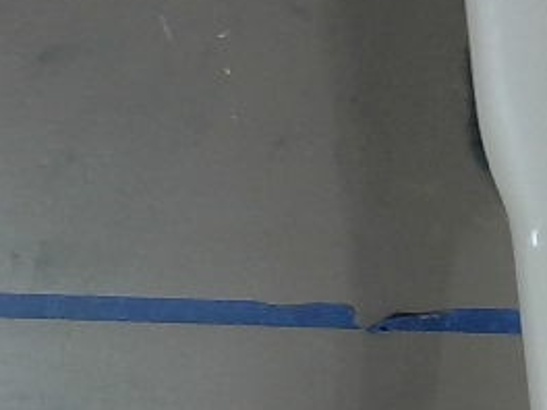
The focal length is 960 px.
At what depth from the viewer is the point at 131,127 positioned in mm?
370

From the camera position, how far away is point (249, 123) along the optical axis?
366mm

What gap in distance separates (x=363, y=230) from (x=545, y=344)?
9.3 centimetres

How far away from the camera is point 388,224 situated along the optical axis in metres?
0.366

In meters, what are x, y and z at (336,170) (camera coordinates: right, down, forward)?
(0.024, -0.013, 0.366)

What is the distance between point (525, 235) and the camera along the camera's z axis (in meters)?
0.307

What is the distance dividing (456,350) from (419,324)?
0.018m

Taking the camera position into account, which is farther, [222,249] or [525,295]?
[222,249]

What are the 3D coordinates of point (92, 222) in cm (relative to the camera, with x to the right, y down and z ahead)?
(-6.9, 0.7, 37.5)

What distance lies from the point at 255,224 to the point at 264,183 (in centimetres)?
1.6

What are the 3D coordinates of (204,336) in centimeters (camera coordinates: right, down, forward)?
(-2.7, 5.2, 37.6)

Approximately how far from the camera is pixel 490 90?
0.307 m

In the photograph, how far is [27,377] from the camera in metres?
0.384

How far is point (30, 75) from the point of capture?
0.371m

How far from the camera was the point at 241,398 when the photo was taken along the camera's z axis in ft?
1.240

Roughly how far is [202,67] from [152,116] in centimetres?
2.6

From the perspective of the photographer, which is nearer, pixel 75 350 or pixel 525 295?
pixel 525 295

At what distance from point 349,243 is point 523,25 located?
108 millimetres

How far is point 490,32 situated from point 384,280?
10.8cm

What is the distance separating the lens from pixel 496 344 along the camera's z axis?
14.50 inches
